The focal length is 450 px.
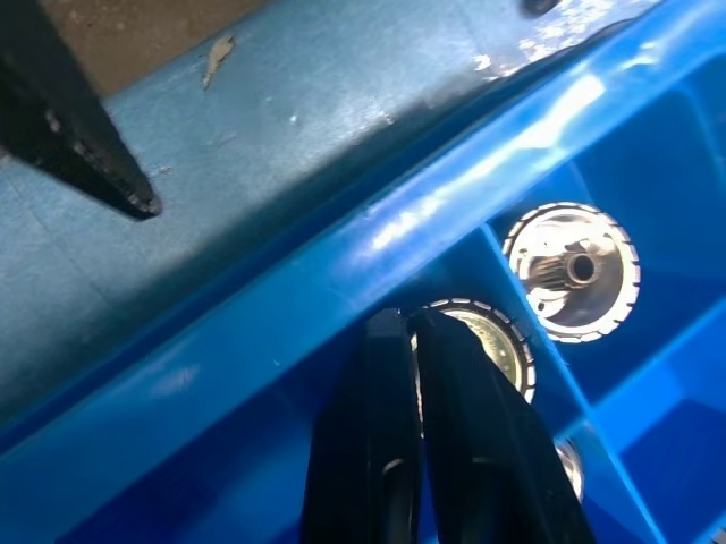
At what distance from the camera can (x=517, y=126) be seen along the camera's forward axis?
0.084 meters

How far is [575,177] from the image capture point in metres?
0.157

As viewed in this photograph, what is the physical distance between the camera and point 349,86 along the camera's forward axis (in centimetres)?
14.2

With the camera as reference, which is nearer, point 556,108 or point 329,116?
point 556,108

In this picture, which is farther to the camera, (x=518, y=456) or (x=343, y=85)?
(x=343, y=85)

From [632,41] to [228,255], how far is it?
0.378 feet

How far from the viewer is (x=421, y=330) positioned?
0.083 metres

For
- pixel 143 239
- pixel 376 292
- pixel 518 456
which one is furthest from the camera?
pixel 143 239

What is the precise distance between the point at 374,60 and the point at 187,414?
0.388ft

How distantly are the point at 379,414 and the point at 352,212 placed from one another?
0.035 m

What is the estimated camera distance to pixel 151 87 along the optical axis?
0.420 ft

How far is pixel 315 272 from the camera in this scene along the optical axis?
80 mm

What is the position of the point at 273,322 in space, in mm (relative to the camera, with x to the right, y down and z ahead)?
(-14, 9, 79)

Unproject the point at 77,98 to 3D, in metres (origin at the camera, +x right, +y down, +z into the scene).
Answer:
(-0.045, -0.028, 0.072)

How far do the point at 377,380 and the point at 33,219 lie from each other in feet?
0.371

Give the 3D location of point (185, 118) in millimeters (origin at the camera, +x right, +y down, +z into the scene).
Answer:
(-50, -45, 131)

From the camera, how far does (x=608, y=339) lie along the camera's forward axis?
141 mm

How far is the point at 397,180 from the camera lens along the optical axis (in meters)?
0.082

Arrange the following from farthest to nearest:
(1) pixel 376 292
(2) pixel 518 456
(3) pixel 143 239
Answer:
(3) pixel 143 239 > (1) pixel 376 292 > (2) pixel 518 456

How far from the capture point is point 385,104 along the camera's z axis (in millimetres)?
145

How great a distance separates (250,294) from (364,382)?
25 millimetres

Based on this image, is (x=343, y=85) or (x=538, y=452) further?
(x=343, y=85)
